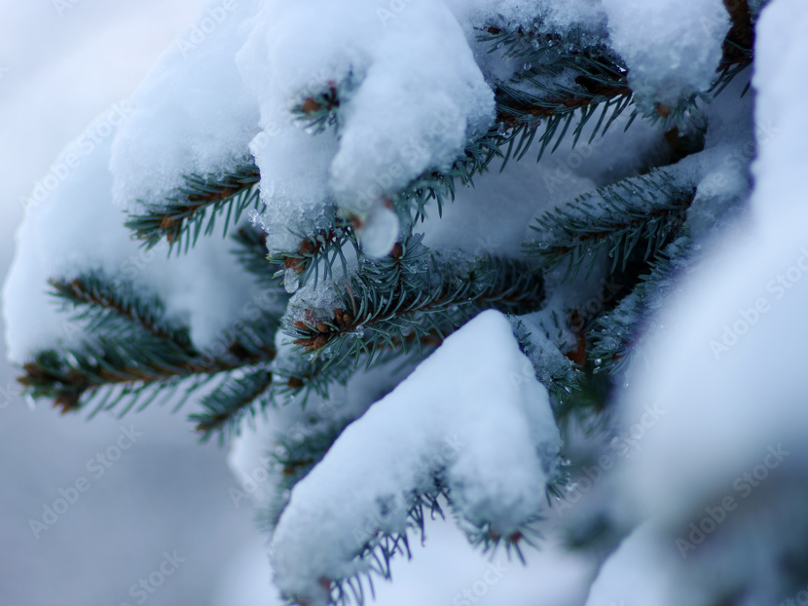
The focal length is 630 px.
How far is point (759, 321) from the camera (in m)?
0.257
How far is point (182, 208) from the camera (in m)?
0.339
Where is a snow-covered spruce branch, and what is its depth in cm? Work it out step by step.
Position in the image: (423, 468)
Opposite edges: (280, 585), (532, 380)
Size in the image = √((532 − 280)² + (585 − 380)²) = 325 px
Physical size ≈ 14.0 cm
Distance = focal length × physical size / size in the image = 630 × 14.0 / 325 = 27.1 cm
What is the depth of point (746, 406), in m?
0.259
